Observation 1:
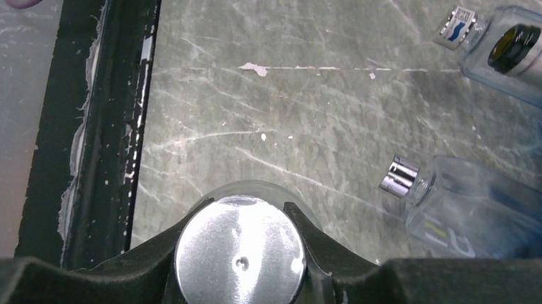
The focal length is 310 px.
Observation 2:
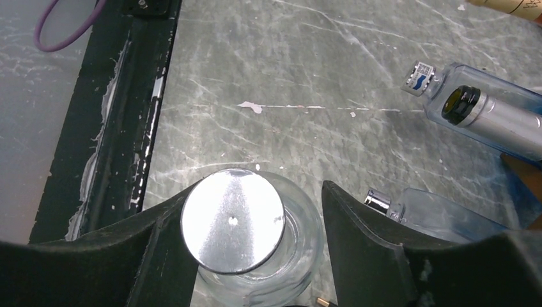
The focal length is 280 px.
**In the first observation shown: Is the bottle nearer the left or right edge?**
Right

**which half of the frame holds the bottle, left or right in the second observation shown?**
Right

